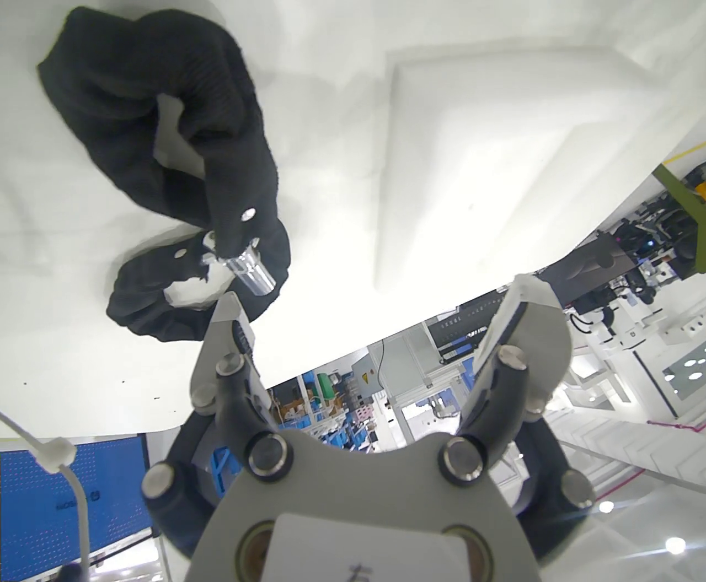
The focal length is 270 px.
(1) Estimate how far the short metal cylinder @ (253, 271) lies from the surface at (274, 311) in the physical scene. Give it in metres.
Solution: Approximately 0.15 meters.
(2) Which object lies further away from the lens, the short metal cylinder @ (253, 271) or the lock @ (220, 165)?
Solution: The short metal cylinder.
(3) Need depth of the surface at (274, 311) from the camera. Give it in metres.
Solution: Approximately 0.29 meters.
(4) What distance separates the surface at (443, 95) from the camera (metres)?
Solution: Approximately 0.12 meters.
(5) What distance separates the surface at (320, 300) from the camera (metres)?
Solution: Approximately 0.31 meters.
